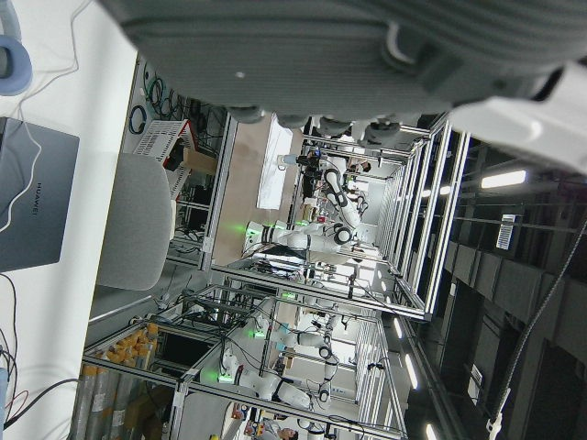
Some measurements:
Query: Along the viewing direction, how far away is the spot at (x=115, y=264)?
A) 1.177 m B) 5.179 m C) 2.469 m
Result: A)
Query: depth of the spot at (x=211, y=31)
A) 0.175 m B) 0.092 m
Result: B)
Query: Which is farther away in this picture, the spot at (x=64, y=168) or the spot at (x=157, y=230)?
A) the spot at (x=64, y=168) B) the spot at (x=157, y=230)
Result: B)
Query: Distance of the spot at (x=254, y=97) from the lens?
A) 0.242 m B) 0.117 m C) 0.500 m
Result: B)
